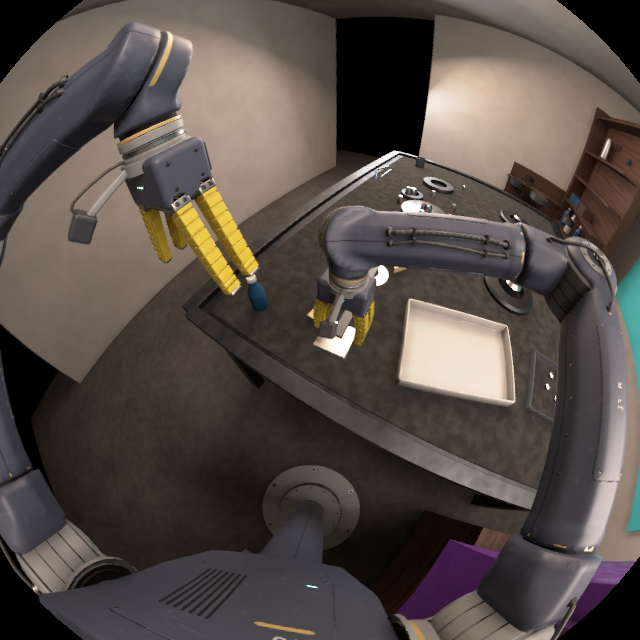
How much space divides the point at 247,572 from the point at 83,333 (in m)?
2.336

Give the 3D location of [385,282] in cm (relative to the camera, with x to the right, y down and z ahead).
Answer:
(26.1, -14.9, 92.4)

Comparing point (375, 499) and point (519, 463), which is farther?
point (375, 499)

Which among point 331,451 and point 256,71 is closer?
point 331,451

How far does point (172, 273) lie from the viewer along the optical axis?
209.0 centimetres

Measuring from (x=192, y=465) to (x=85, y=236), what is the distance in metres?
1.572

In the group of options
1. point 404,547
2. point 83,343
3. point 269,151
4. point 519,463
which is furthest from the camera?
point 269,151

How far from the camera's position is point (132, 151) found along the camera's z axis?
116 mm

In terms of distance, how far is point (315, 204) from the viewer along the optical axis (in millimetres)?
1252

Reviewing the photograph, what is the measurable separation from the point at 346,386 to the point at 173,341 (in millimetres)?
1623

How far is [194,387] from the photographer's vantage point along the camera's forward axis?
58.42 inches

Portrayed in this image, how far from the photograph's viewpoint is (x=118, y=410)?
1336 mm

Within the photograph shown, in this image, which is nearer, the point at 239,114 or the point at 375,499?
the point at 375,499

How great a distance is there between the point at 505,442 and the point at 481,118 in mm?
3289

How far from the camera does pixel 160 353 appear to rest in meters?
1.635

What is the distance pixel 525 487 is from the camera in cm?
44.0

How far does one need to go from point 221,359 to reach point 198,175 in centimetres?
162.2

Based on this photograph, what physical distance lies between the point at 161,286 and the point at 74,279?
0.938 metres

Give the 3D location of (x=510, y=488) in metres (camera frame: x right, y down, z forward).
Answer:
(0.580, 0.513, 0.433)

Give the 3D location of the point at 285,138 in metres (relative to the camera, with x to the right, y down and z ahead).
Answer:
(-0.435, -2.289, 2.401)

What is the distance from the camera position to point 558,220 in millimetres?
1789

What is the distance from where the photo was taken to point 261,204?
8.958ft

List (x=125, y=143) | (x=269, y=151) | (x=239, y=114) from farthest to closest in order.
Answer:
1. (x=269, y=151)
2. (x=239, y=114)
3. (x=125, y=143)
